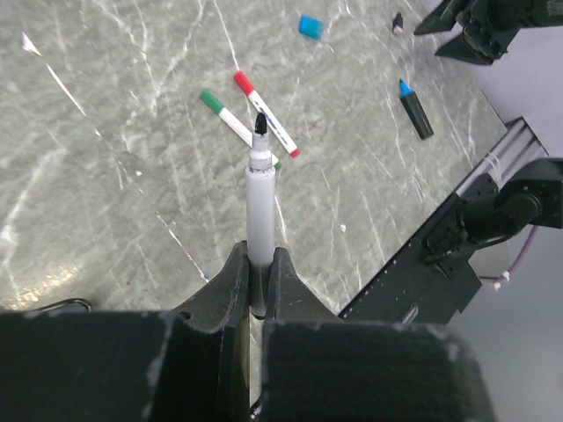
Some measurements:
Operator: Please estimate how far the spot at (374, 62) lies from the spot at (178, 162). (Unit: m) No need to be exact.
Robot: 0.35 metres.
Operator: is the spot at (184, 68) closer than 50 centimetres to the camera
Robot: Yes.
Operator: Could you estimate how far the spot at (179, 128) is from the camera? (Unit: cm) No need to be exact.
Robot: 38 centimetres.
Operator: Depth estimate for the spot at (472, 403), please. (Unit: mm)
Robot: 31 millimetres.
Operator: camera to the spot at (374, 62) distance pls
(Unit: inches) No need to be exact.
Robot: 21 inches.
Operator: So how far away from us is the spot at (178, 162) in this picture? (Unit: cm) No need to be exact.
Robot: 37 centimetres.
